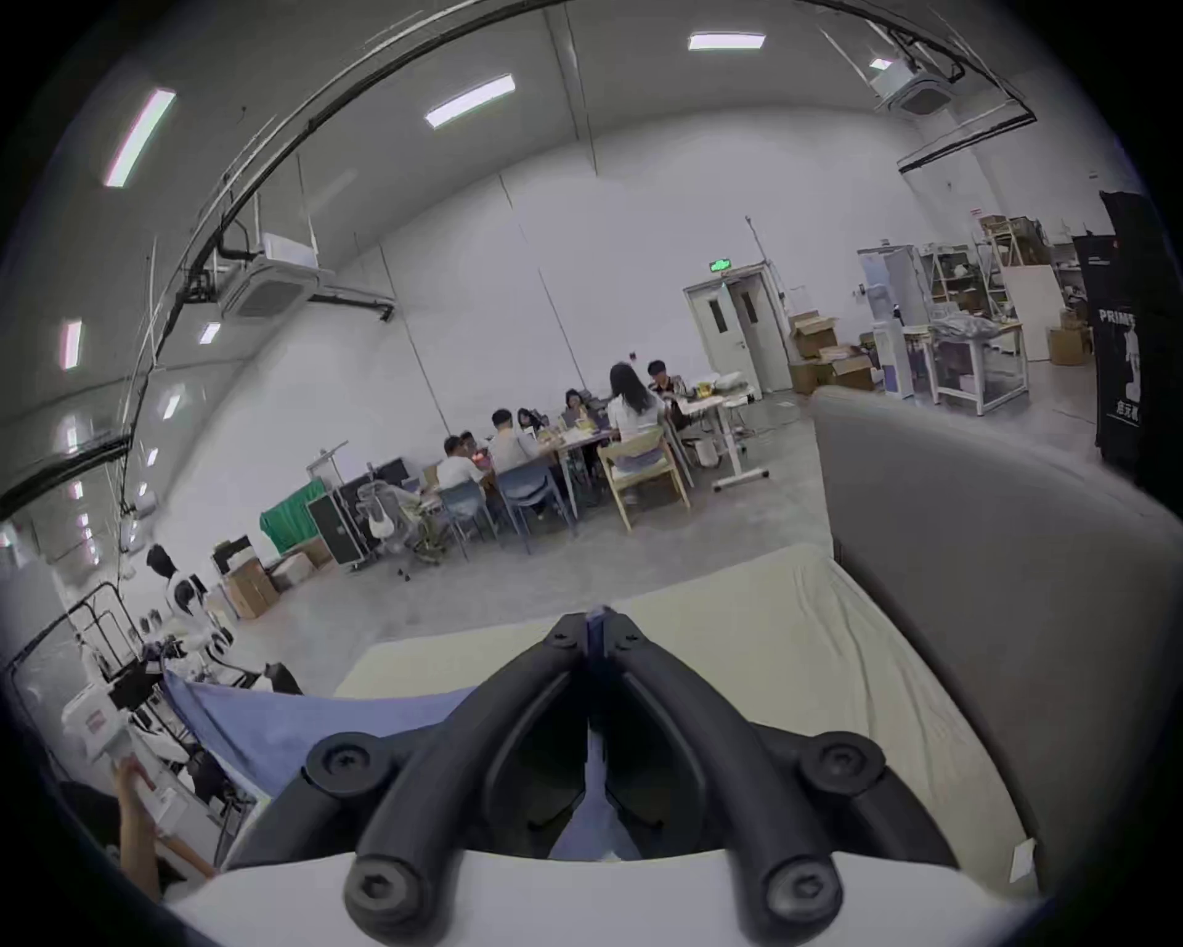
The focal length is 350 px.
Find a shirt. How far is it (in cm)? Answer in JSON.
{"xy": [511, 449], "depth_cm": 303.7}
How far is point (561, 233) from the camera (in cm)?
488.0
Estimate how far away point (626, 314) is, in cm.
522.9
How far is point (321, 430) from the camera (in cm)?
619.1
